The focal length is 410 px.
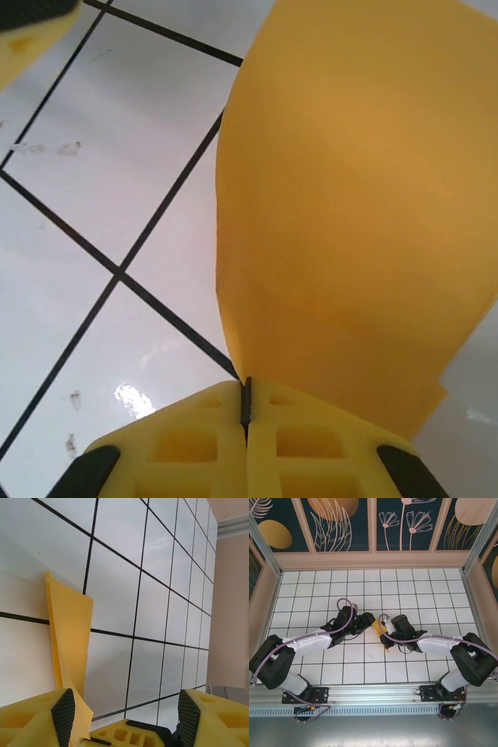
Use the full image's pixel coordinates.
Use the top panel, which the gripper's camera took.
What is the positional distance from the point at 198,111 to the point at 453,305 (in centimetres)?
12.1

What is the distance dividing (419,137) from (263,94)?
6.2cm

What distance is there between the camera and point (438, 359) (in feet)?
0.395

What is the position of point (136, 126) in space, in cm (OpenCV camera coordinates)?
(-5.0, -5.5, 18.2)

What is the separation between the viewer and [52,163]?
195 mm

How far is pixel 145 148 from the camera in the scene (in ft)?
0.580

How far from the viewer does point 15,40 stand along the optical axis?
0.075 metres

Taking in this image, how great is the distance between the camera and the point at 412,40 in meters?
0.142

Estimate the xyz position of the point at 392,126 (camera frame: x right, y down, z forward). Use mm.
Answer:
(48, -41, 137)

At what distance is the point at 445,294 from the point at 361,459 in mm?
77

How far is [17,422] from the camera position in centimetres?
16.6

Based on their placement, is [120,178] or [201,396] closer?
[201,396]

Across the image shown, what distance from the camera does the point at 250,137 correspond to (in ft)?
0.521

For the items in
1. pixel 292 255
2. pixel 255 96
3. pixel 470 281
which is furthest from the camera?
pixel 255 96

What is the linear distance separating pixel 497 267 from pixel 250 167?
88mm

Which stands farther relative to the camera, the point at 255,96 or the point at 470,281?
the point at 255,96

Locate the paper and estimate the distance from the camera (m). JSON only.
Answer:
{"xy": [374, 207], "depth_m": 0.134}

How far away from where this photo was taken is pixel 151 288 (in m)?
0.160
